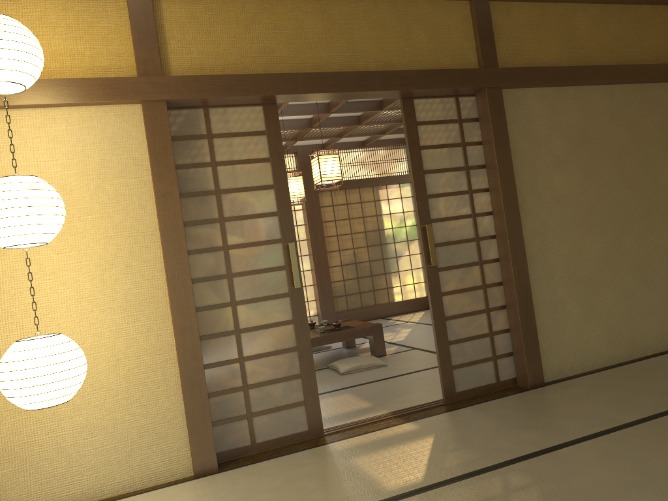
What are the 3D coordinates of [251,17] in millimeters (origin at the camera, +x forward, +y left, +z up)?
(3710, 529, 1496)

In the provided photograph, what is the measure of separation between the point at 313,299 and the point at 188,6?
6.36 m

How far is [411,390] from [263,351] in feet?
4.84

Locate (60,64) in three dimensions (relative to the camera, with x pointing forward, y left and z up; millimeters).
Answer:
(3303, 1559, 1060)

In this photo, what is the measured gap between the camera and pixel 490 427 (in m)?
3.49

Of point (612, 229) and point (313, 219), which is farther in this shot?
point (313, 219)

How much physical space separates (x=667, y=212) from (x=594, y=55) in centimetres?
144

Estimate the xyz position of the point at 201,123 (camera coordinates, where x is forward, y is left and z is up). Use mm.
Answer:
(3690, 847, 809)

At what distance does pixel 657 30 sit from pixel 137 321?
15.8ft

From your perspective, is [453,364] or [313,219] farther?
[313,219]

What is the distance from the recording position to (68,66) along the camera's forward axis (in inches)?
131

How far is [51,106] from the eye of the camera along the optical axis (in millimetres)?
3263

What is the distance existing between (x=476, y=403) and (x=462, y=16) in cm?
280

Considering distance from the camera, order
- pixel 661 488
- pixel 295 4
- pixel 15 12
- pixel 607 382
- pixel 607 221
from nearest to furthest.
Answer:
pixel 661 488 < pixel 15 12 < pixel 295 4 < pixel 607 382 < pixel 607 221

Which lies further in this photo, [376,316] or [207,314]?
[376,316]

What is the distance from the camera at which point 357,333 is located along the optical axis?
6.20 meters

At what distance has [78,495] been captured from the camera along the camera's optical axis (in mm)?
3211

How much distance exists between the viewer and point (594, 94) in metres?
4.67

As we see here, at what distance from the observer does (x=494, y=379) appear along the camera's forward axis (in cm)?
434

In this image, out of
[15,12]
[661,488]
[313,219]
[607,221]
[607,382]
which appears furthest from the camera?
[313,219]

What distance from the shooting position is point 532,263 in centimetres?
436

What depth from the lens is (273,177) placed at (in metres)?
3.82

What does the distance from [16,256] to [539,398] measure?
3374 mm
